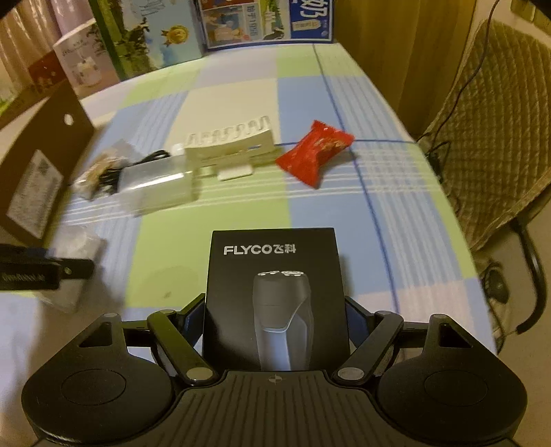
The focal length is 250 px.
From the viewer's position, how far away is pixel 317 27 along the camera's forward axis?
1.344 feet

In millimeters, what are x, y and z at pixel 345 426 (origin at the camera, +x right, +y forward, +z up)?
(14, 40, -37)

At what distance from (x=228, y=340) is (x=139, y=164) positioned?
21.8cm

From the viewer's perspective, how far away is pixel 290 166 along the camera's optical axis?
9.80 inches

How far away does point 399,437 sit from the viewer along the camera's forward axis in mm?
34

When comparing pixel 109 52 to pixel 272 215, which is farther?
pixel 109 52

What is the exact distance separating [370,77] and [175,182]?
27.10 inches

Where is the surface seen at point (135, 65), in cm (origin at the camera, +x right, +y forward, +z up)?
(-31.4, 41.8, 38.3)

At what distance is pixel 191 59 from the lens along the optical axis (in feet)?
1.447

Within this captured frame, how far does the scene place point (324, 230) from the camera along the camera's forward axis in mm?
149

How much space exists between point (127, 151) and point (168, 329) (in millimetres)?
295

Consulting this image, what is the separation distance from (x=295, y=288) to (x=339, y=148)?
17.0 cm

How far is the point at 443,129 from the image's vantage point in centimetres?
62.8

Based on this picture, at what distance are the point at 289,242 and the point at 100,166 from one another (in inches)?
10.94

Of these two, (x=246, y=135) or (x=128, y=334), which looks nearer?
(x=128, y=334)

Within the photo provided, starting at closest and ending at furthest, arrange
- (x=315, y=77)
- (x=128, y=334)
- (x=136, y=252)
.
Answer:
1. (x=128, y=334)
2. (x=136, y=252)
3. (x=315, y=77)

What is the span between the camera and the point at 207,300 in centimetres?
12.7

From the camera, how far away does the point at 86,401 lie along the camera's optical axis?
0.037m

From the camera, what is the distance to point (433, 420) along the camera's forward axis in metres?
0.035

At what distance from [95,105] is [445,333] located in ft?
2.122

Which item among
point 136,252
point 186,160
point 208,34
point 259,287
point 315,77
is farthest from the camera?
point 208,34

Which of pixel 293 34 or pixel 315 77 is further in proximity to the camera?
pixel 293 34

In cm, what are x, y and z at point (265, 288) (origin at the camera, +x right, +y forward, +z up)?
(-0.5, 12.8, -2.6)
